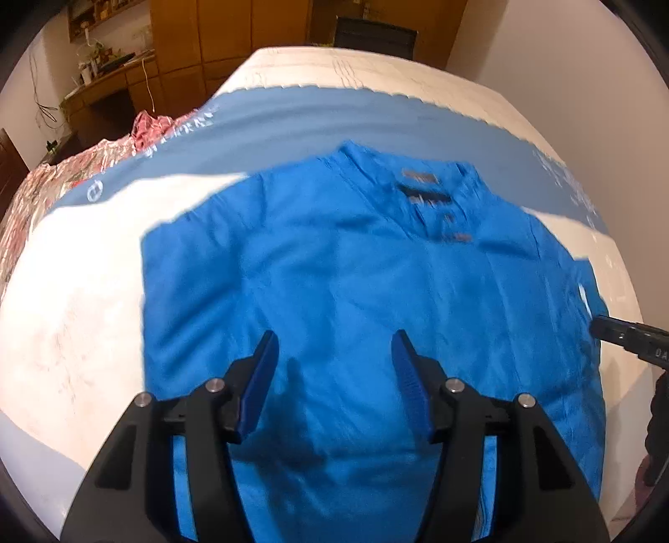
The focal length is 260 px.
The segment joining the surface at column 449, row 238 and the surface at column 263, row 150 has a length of 23.2 cm.
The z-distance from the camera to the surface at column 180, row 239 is 17.1 cm.
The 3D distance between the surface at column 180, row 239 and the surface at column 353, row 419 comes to 17.7 cm.
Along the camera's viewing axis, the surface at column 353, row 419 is 13.3 cm out.
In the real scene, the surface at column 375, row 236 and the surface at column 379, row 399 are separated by 12.1 cm, point to point.
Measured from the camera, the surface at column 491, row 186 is 30.7 cm away.
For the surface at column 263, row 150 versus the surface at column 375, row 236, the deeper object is the surface at column 263, row 150.
